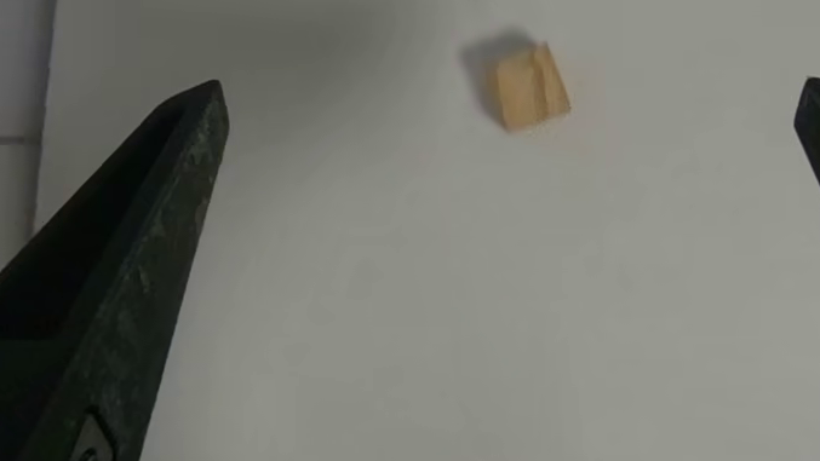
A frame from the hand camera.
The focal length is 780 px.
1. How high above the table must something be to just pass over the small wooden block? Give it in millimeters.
roughly 27 mm
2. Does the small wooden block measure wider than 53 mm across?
no
